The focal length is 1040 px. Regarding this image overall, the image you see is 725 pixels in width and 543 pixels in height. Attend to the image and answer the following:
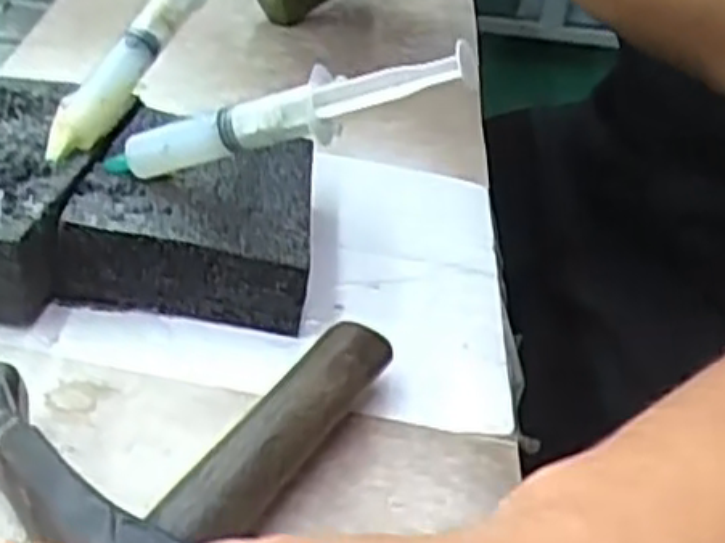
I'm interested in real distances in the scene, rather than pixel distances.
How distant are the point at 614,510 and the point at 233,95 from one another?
370 millimetres

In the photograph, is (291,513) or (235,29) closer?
(291,513)

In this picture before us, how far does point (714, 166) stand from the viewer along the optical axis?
2.448 feet

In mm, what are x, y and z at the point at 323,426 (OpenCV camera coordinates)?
(-12, 47, 312)

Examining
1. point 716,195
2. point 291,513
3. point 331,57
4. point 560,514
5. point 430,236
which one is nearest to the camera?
point 560,514

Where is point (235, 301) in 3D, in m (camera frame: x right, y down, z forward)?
(-0.044, 0.010, 0.361)

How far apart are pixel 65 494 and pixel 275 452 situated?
0.195ft

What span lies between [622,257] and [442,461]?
49.3 centimetres

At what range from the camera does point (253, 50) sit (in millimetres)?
578

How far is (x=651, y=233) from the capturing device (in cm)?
76.9

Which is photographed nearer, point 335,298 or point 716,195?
point 335,298

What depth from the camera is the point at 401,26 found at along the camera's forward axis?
666 mm

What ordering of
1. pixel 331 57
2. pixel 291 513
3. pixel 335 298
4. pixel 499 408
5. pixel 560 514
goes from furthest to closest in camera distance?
pixel 331 57
pixel 335 298
pixel 499 408
pixel 291 513
pixel 560 514

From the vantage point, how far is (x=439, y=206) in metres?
0.495

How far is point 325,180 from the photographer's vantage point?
49.3 cm

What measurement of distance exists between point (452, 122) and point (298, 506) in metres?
0.254

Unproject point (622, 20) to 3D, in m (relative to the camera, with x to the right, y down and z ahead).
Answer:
(0.142, -0.137, 0.567)

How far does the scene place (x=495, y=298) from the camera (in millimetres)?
405

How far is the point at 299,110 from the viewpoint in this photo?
34.4 cm

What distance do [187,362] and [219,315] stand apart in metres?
0.022

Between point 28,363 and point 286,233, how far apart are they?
9.8 centimetres

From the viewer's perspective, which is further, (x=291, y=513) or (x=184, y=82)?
(x=184, y=82)

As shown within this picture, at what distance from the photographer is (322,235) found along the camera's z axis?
41.8 centimetres
